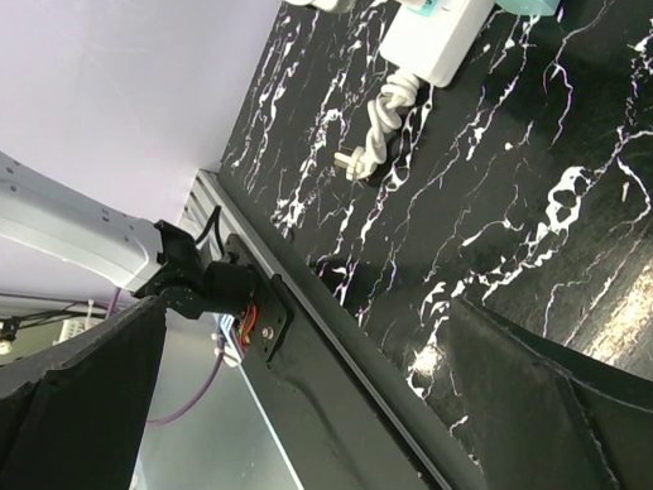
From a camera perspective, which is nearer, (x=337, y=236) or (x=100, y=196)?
(x=337, y=236)

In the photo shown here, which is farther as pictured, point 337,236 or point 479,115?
point 337,236

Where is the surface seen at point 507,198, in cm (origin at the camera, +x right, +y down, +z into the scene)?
(12.9, -3.3, 35.6)

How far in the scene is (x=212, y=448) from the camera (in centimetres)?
63.1

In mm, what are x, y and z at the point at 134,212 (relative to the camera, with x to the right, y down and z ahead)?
(-329, -55, 835)

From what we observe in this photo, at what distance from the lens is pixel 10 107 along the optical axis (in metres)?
0.670

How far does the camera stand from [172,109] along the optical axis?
0.773 metres

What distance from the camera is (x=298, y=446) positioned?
0.490 metres

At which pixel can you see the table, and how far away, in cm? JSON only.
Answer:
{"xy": [320, 441], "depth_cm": 46.6}

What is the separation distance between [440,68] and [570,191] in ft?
0.488

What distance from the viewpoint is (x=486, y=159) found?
376mm

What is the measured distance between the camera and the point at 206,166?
0.848m

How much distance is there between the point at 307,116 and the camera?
0.593 m

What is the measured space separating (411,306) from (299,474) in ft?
0.690

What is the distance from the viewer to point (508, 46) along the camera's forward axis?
0.379 metres

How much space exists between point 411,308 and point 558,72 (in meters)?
0.205

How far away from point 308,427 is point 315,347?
0.077 metres

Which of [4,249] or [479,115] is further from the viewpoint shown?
[4,249]
